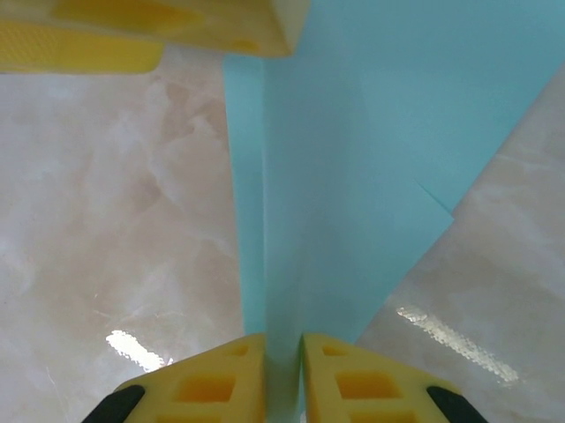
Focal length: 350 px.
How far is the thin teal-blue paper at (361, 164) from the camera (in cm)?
12.1
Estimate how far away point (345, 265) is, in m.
0.113
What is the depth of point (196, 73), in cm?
12.5
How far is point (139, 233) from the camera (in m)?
0.122
